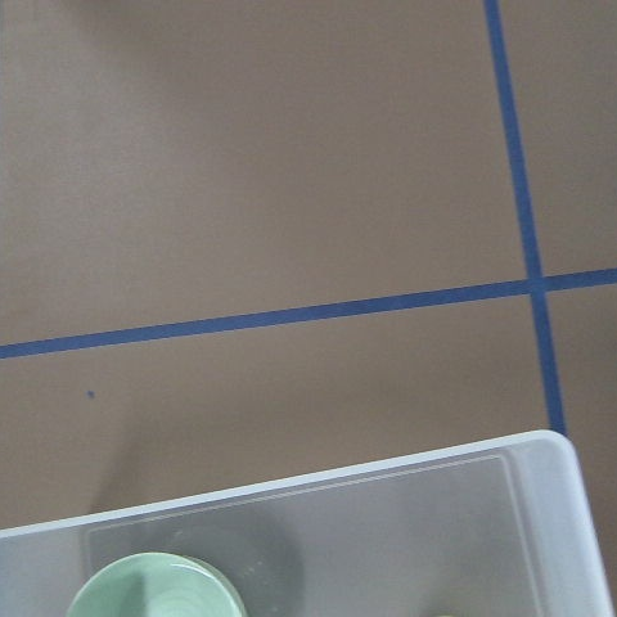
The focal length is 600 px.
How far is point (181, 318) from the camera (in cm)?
43.0
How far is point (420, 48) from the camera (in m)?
0.442
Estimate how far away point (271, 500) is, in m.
0.398
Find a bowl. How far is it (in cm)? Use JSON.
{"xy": [151, 590], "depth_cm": 39.1}
